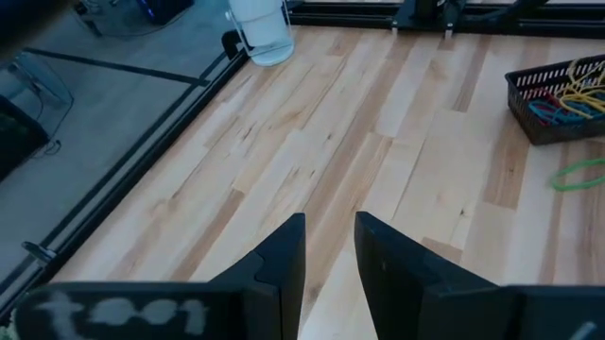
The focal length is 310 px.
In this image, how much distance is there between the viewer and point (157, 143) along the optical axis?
1.963ft

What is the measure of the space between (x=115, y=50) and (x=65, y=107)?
78.9cm

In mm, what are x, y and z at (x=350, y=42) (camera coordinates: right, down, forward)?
(101, -289, 671)

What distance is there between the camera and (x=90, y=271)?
473mm

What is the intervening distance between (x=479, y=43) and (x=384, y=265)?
0.635m

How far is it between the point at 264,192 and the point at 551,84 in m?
0.452

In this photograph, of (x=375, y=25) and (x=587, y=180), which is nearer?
(x=587, y=180)

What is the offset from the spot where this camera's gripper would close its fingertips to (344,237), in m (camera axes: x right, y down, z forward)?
(0.043, 0.066, 0.297)

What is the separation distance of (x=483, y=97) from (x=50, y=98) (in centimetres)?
332.6

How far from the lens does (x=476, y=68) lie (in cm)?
53.2

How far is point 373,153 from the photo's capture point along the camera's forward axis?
1.564 ft

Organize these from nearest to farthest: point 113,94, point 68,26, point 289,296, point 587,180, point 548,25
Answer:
point 289,296 < point 587,180 < point 548,25 < point 113,94 < point 68,26

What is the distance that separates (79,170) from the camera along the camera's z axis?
199.6 centimetres

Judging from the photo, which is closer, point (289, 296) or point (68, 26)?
point (289, 296)

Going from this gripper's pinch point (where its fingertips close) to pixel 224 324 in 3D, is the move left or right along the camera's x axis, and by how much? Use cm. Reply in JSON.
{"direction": "left", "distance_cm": 2.0}

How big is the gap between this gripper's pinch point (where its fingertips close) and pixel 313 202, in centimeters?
34.2

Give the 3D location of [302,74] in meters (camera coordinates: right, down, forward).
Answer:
(-0.005, -0.209, 0.644)

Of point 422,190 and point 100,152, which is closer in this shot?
point 422,190

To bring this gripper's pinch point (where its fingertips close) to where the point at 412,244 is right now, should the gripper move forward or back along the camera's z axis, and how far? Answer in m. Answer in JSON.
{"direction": "back", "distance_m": 0.029}

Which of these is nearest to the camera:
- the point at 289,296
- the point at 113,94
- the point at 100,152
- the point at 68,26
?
the point at 289,296

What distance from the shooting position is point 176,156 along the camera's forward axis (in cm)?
58.4

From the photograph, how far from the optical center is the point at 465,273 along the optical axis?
2.56 inches

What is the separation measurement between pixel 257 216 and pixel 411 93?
338mm

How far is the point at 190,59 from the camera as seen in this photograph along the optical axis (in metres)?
2.511

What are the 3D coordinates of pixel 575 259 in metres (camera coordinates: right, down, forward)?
(0.292, 0.093, 0.327)

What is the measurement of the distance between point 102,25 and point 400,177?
151.11 inches

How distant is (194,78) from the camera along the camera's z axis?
2315 mm
